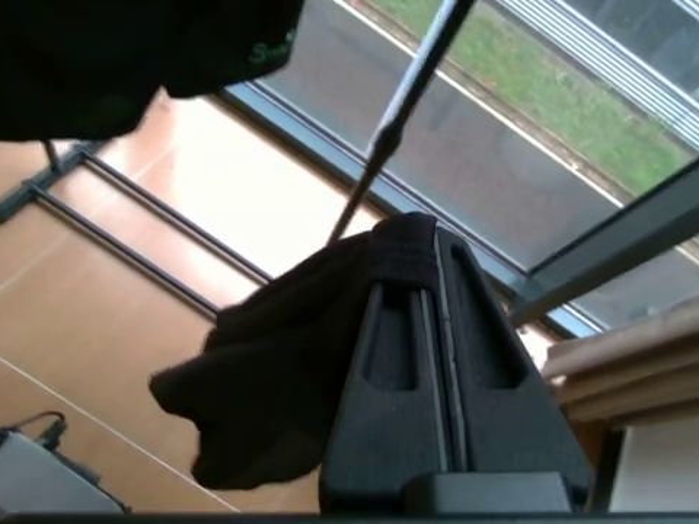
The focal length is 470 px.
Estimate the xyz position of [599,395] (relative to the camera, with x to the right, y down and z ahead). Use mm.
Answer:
(717, 382, 1301)

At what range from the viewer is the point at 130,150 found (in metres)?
1.278

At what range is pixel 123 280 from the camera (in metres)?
1.175

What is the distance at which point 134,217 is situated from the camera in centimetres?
123.3

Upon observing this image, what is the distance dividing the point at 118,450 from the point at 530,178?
122.0 centimetres

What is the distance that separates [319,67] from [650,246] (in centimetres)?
96.4

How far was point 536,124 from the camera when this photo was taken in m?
1.191

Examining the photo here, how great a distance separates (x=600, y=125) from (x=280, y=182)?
857mm

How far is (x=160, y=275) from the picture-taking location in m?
1.199

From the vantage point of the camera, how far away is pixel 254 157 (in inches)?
54.15

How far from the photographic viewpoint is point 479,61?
112.7 centimetres

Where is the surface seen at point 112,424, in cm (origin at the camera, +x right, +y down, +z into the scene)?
(-50.9, 35.1, 107.0)

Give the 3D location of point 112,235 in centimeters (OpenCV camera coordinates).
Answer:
(-57.1, -6.6, 120.4)

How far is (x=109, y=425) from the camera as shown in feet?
3.499

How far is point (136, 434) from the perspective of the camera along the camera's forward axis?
3.531ft

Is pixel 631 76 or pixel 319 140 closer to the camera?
pixel 631 76

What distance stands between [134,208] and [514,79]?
3.275 feet

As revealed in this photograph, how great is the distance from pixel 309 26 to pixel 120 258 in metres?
0.752

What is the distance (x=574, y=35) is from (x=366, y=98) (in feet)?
1.867
